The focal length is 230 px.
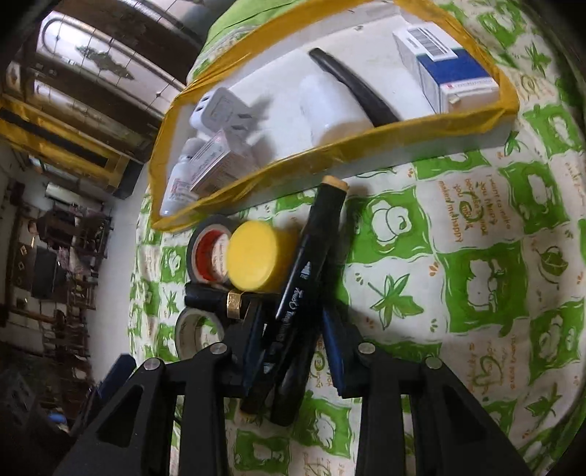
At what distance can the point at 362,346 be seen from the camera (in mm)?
77

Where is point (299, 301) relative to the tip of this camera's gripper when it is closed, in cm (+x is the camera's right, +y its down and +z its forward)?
(0.2, -1.1, -2.4)

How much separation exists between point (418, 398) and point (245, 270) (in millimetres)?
103

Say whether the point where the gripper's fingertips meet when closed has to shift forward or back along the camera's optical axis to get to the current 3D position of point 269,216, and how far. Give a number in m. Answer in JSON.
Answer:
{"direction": "forward", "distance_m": 0.024}

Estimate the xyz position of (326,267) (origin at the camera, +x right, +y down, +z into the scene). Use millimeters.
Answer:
(18, 11, 121)

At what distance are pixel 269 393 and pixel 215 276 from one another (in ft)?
0.31

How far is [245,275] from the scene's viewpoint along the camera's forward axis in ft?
0.39

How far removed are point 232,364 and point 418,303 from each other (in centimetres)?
8.3

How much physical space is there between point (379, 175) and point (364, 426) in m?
0.12

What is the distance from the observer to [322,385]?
106mm

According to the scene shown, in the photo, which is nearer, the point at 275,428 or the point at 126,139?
the point at 275,428

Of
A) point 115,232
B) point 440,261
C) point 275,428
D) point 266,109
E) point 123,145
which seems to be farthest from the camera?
point 115,232

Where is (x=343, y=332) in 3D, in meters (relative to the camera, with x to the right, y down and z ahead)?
(0.021, 0.036, 0.088)

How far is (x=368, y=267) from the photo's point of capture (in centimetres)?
10.7

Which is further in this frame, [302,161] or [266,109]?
[266,109]

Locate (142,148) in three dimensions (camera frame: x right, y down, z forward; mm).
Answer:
(-1581, -1035, 1814)

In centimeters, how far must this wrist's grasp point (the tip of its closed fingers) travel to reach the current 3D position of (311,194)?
7.1

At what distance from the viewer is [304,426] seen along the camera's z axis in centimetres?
10.3

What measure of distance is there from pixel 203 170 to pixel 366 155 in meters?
0.11

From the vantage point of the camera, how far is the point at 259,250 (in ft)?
0.39

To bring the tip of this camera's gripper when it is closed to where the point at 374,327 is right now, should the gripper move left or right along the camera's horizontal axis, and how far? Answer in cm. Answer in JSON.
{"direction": "right", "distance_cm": 3.8}

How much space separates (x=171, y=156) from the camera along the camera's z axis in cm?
21.9

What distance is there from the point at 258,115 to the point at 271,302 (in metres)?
0.17

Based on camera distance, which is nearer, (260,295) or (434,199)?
(434,199)

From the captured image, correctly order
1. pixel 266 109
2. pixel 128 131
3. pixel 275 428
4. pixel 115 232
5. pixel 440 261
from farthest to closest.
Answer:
pixel 115 232 > pixel 128 131 > pixel 266 109 > pixel 275 428 > pixel 440 261

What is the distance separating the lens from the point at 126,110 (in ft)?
4.05

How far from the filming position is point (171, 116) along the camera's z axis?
21.9 centimetres
